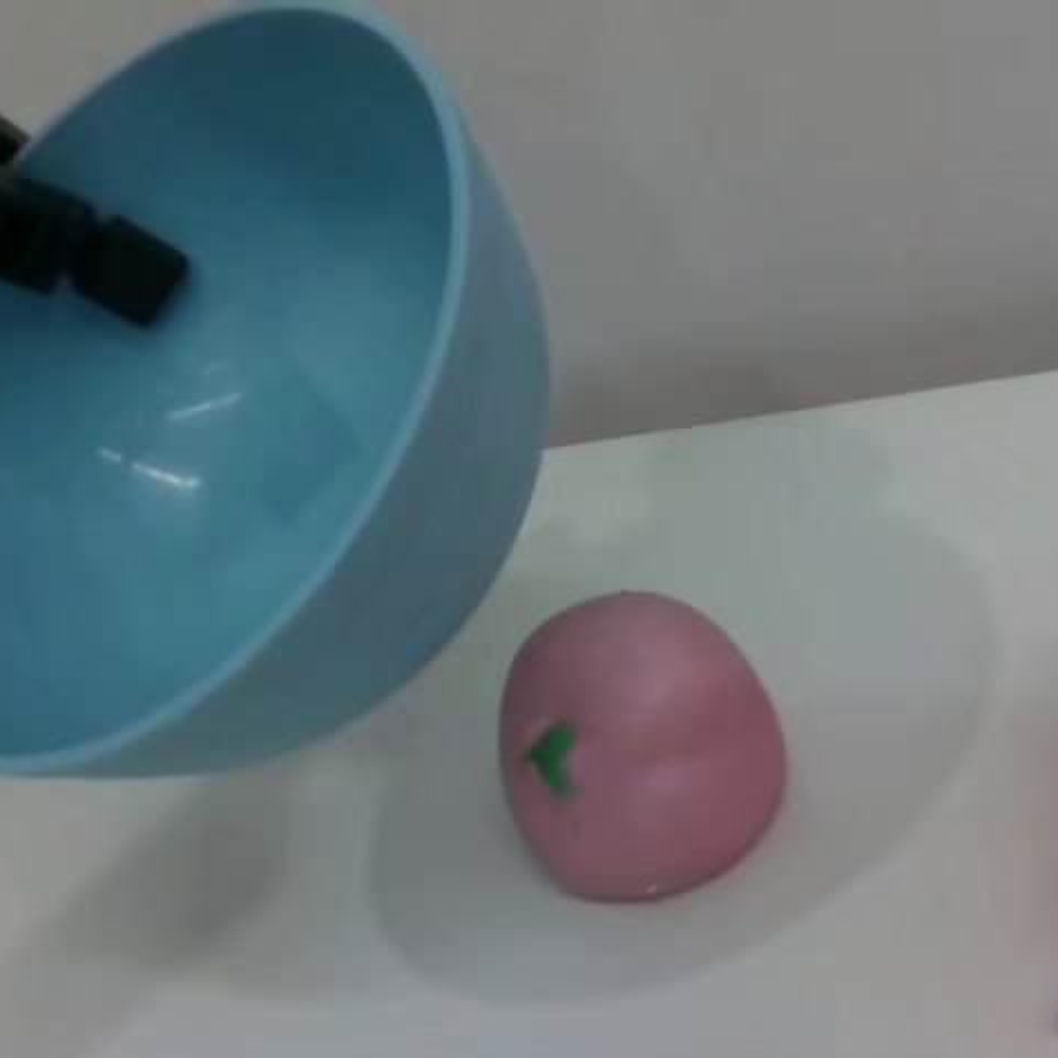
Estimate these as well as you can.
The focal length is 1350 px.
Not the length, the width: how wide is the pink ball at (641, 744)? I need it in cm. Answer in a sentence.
The span of the pink ball at (641, 744) from edge to edge is 5.9 centimetres.
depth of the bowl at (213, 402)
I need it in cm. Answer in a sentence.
The distance from the camera to the bowl at (213, 402) is 33.2 centimetres.
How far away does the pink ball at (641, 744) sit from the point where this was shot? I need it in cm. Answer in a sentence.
From the lens, the pink ball at (641, 744) is about 26.5 centimetres away.
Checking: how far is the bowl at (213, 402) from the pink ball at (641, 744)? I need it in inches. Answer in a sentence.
The segment joining the bowl at (213, 402) and the pink ball at (641, 744) has a length of 5.5 inches.
